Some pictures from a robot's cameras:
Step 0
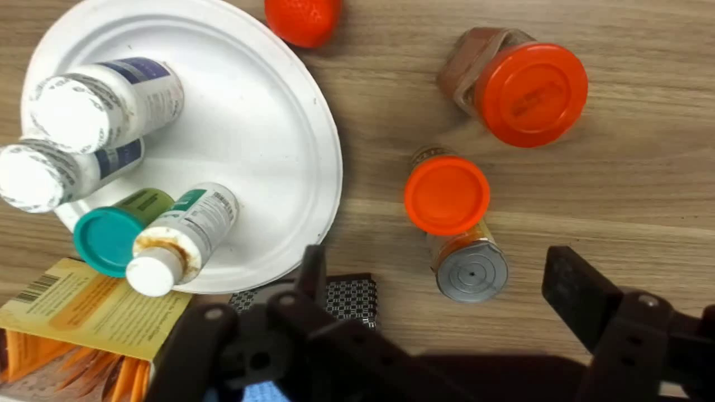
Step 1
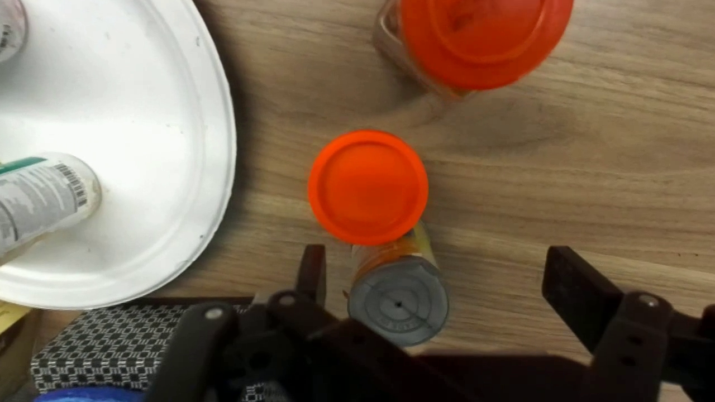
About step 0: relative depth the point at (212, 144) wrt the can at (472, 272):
39 millimetres
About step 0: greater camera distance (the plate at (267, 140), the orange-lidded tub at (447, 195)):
The plate
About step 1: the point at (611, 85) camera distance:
210 millimetres
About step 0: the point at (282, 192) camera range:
307 millimetres
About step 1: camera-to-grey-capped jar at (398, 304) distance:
177 millimetres
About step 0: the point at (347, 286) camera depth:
316 millimetres
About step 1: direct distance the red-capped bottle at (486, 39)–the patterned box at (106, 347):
221 millimetres
